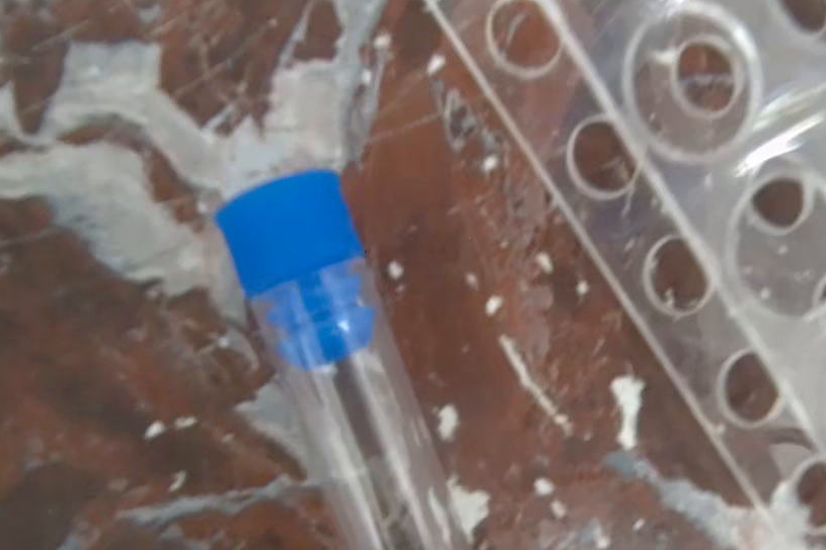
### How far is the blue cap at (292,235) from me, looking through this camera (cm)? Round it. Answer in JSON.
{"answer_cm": 8}

